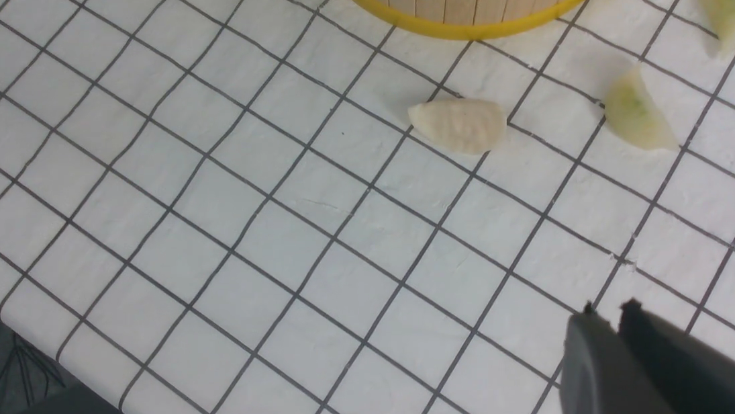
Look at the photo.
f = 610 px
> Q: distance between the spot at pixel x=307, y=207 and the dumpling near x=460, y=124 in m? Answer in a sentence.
The spot at pixel x=307, y=207 and the dumpling near x=460, y=124 sit about 0.105 meters from each other.
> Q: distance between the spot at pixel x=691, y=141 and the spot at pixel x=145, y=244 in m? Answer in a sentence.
The spot at pixel x=691, y=141 and the spot at pixel x=145, y=244 sit about 0.334 meters from each other.
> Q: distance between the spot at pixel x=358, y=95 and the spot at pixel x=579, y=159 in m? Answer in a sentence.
The spot at pixel x=358, y=95 and the spot at pixel x=579, y=159 sit about 0.142 meters from each other.
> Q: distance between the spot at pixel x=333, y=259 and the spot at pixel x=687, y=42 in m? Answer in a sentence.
The spot at pixel x=333, y=259 and the spot at pixel x=687, y=42 sit about 0.259 meters from each other.
